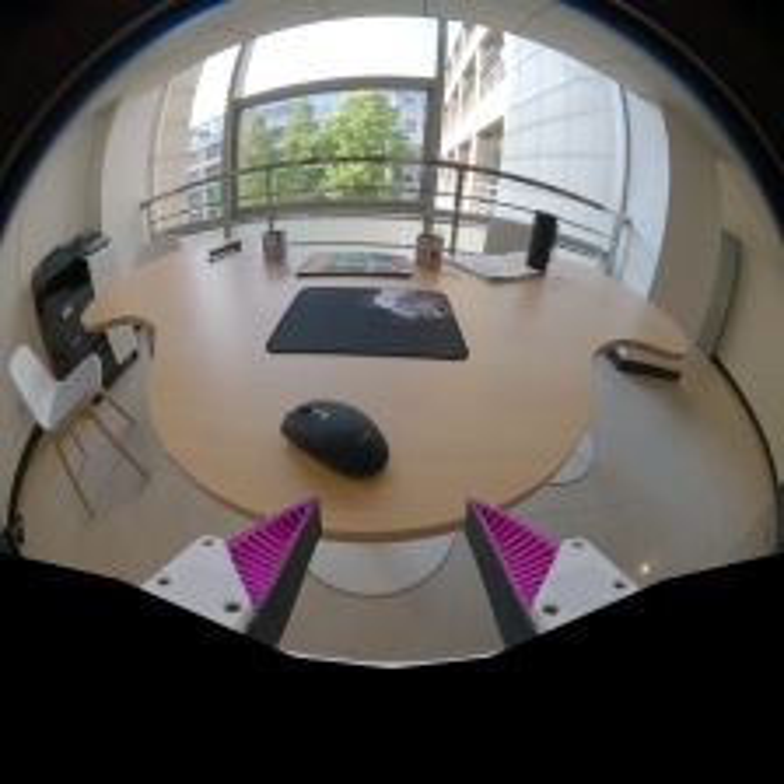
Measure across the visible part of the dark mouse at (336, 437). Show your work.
Real size ≈ 5.4 cm
Edges: (321, 461), (354, 411)
Size in the image = √((354 - 321)² + (461 - 411)²) = 60 px
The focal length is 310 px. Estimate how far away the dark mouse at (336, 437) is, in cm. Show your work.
Depth = focal length · real size / size in the image = 310 · 5.4 / 60 = 27.9 cm
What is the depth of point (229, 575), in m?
0.075
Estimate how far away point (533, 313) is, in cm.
58.3
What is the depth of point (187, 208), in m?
1.771
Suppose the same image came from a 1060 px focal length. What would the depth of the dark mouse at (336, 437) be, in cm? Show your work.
Depth = focal length · real size / size in the image = 1060 · 5.4 / 60 = 95.4 cm
